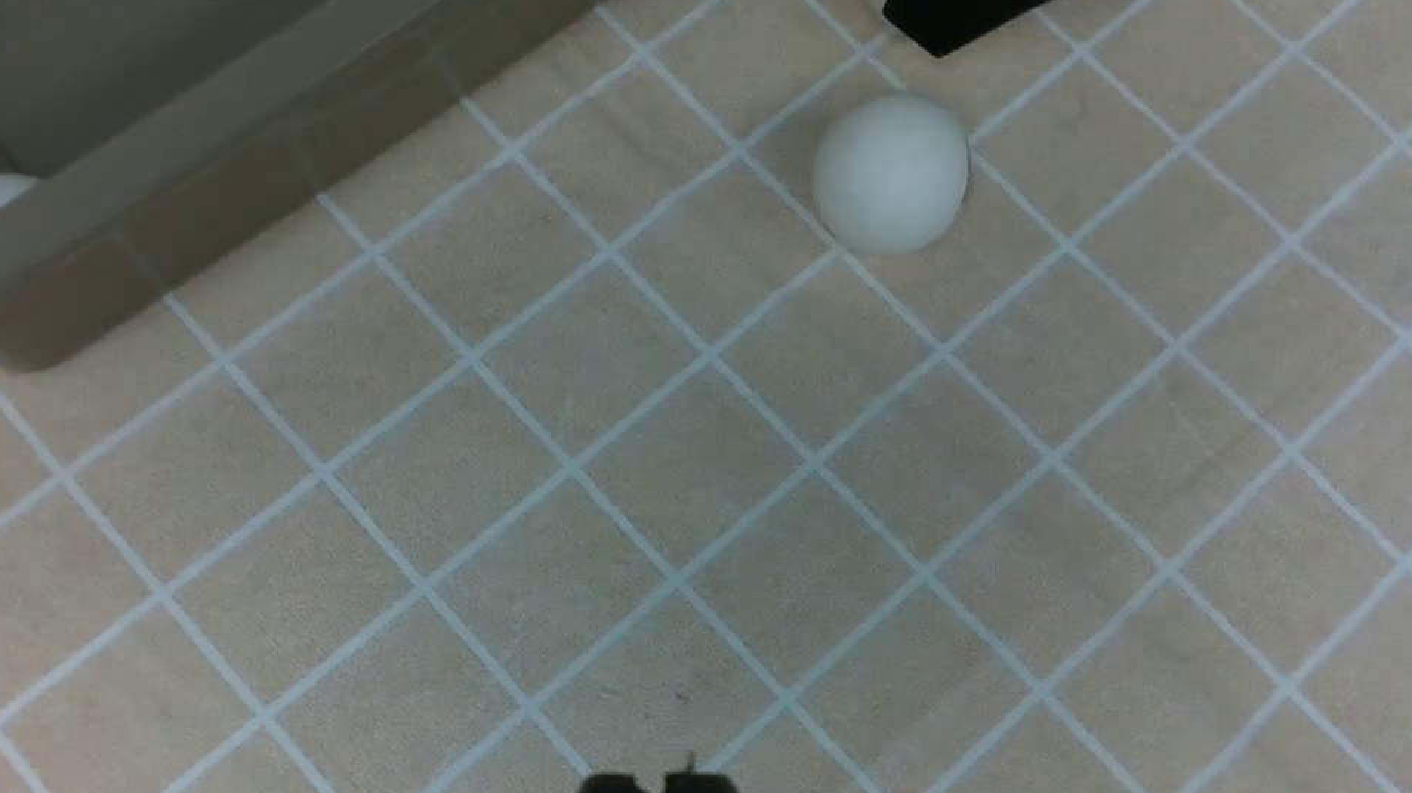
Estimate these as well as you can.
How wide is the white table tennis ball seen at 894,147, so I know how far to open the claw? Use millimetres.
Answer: 38 millimetres.
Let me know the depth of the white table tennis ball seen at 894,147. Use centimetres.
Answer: 32.9 centimetres.
